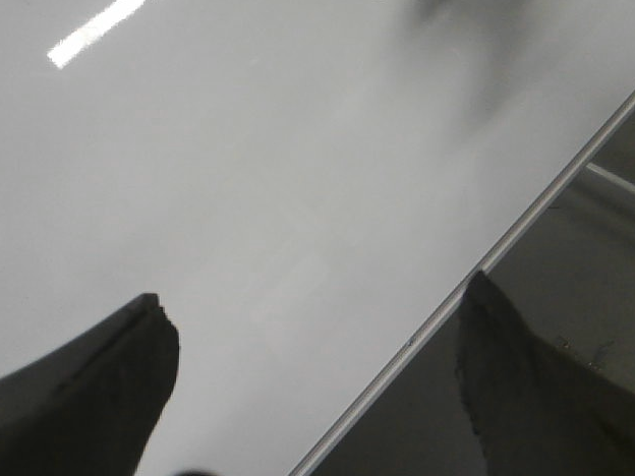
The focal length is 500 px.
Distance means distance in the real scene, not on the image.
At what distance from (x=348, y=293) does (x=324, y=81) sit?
0.165 metres

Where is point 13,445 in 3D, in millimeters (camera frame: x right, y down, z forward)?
(-35, 24, 59)

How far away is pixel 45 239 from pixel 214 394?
0.161 meters

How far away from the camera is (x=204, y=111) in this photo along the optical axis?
1.061 ft

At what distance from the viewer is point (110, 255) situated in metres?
0.323

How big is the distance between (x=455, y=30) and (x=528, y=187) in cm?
16.4

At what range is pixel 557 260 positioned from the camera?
1.045m

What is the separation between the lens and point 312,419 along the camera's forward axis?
16.44 inches

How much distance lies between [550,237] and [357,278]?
0.809 metres

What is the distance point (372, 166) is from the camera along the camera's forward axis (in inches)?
15.12

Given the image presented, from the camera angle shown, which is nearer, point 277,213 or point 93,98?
point 93,98

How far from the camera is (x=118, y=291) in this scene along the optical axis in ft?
1.089

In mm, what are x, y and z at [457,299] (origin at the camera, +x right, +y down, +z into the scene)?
(126, 55, 457)

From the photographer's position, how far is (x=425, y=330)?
449 mm

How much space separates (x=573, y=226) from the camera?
1.075 metres

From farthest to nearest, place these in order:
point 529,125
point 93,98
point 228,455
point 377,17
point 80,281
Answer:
point 529,125
point 228,455
point 377,17
point 80,281
point 93,98

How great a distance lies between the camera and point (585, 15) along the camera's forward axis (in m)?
0.437

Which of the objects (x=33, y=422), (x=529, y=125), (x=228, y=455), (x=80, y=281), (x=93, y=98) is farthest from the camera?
(x=529, y=125)

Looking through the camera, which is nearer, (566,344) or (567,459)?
(567,459)

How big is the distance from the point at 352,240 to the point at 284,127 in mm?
105

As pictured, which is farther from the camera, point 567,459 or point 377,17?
point 377,17

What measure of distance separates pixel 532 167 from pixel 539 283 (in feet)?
2.109

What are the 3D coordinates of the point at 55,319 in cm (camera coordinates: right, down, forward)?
(-16.5, 5.1, 32.0)
